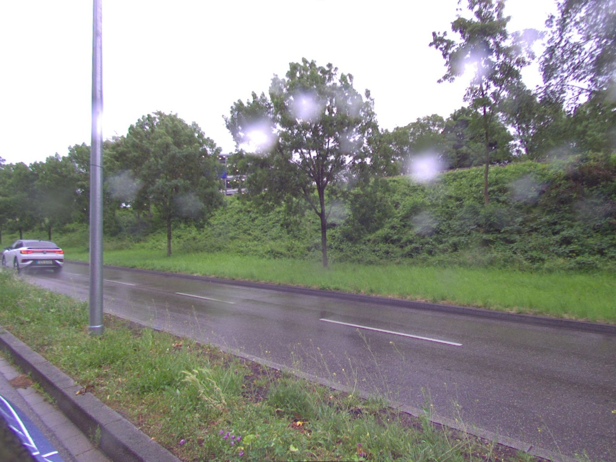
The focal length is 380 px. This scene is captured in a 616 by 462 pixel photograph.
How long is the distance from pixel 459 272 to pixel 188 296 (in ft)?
32.8

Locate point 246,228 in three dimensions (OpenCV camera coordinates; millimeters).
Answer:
(-5016, -222, 32014)

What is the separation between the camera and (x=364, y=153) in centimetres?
1534

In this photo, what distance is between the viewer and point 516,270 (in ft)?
46.1

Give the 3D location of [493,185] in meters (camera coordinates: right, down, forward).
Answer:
(10.71, -2.56, 21.70)

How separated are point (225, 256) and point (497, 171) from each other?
57.9 feet

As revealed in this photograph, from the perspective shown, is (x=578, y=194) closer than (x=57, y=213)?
Yes

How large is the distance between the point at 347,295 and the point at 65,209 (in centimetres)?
3231

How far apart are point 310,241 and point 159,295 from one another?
514 inches

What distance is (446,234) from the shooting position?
19544 millimetres

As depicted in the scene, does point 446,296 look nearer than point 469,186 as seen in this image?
Yes

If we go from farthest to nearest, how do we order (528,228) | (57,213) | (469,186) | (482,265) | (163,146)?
1. (57,213)
2. (163,146)
3. (469,186)
4. (528,228)
5. (482,265)

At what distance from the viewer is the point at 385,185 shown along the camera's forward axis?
1488 centimetres

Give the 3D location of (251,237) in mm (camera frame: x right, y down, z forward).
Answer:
(-4298, 488, 29419)

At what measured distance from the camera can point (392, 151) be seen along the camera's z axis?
16.4m

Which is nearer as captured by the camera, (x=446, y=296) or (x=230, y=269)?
(x=446, y=296)

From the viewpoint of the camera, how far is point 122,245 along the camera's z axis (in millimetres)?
38647

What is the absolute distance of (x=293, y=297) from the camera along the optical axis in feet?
43.9

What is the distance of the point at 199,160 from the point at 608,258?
79.9 feet

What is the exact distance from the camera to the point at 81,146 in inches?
1454

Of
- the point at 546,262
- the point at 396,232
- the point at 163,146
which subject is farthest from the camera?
the point at 163,146

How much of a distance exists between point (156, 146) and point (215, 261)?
9411mm

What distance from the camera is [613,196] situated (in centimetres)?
1602
